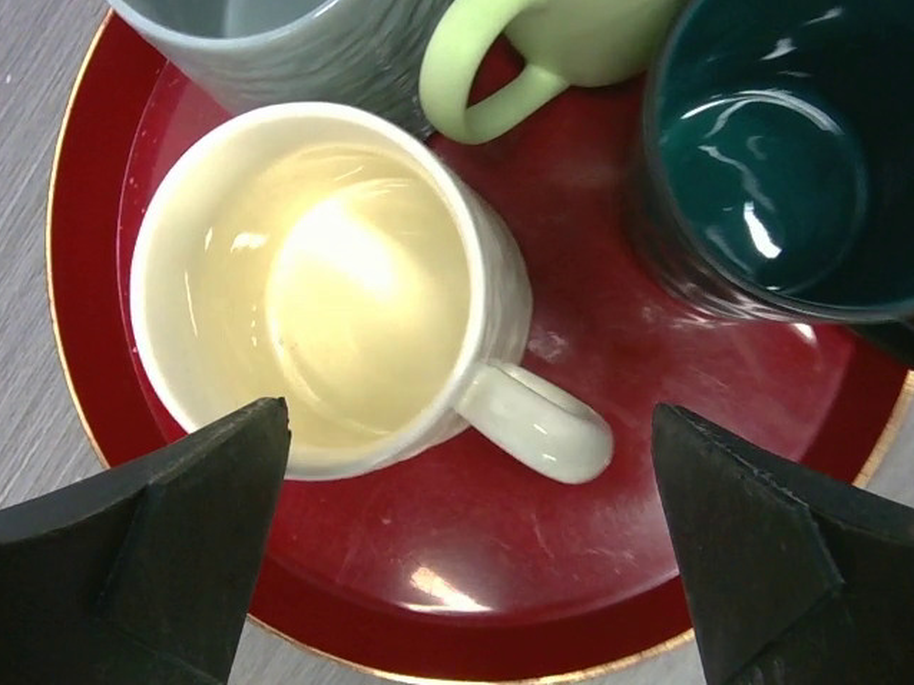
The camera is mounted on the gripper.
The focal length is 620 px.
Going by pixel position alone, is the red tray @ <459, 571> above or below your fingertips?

below

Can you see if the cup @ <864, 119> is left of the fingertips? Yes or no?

no

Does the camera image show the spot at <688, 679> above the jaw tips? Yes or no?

no

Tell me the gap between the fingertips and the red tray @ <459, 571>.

10.5 cm

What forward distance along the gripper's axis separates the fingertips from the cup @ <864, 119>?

9.0 cm

